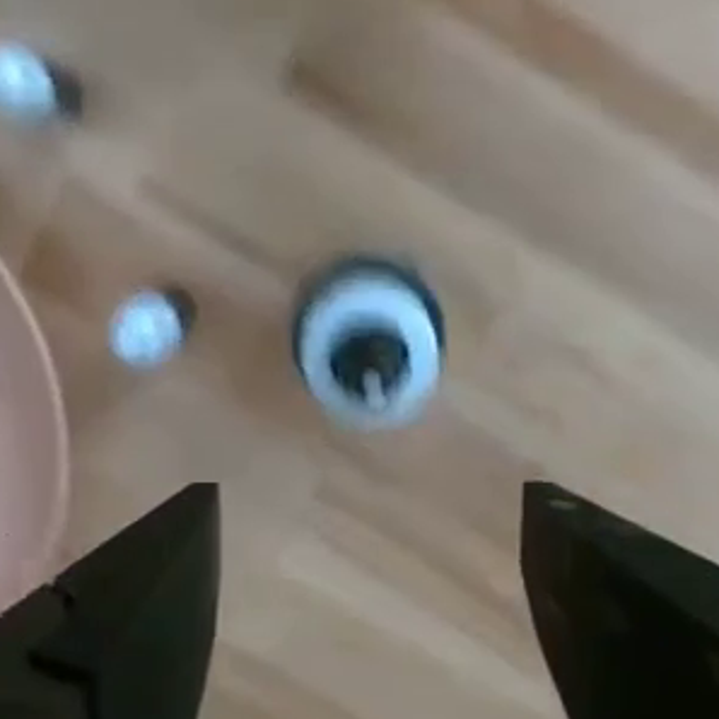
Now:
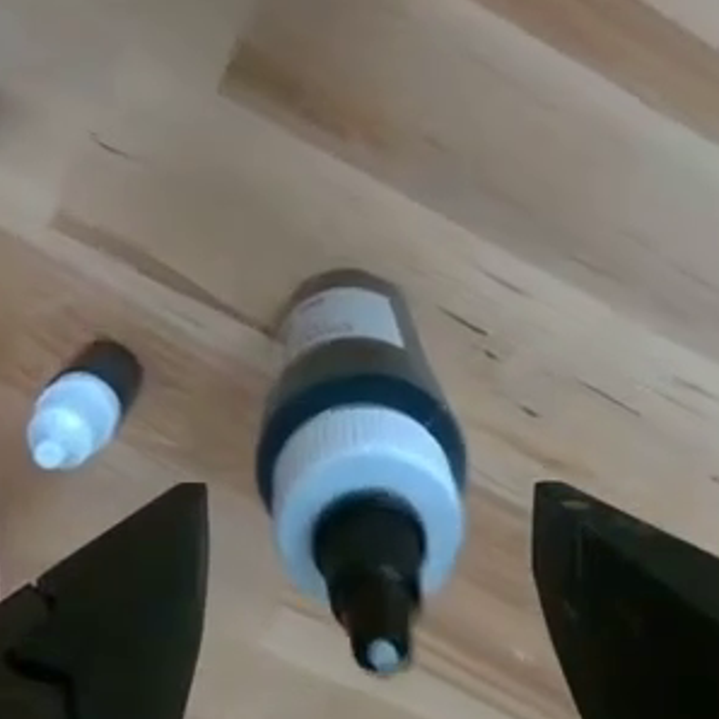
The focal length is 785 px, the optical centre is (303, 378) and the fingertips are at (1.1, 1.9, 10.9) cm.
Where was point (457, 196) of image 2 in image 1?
[463, 185]
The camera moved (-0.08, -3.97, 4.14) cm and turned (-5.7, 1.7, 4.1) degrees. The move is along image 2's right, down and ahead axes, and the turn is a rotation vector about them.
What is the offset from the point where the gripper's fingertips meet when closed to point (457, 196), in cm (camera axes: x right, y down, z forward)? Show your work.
Match in image 1: (463, 185)
Lens distortion: small
Without the rotation = (463, 185) rotated by (5.7, -1.7, -4.1) degrees = (426, 91)
Parallax in y = 91 - 196 = -105 px
Pixels from centre = 91 - 378 = -287 px
Depth = (focal length * move down - pixels from centre * move ahead) / parallax = (785 * (-3.97) - (-287) * 4.14) / (-105) = (-3116.45 - (-1188.18)) / (-105) = -1928.27 / (-105) = 18.4 cm
Right of the camera = (x - centre x) * depth / focal length = (457 - 303) * 18.4 / 785 = 3.6 cm
Down from the camera = (y - centre y) * depth / focal length = (196 - 378) * 18.4 / 785 = -4.3 cm
From the fingertips = (right, down, depth) - fingertips = (3.6, -4.3, 18.4) - (1.1, 1.9, 10.9) = (2.5, -6.2, 7.5) cm
Is that point where the fingertips would close? no
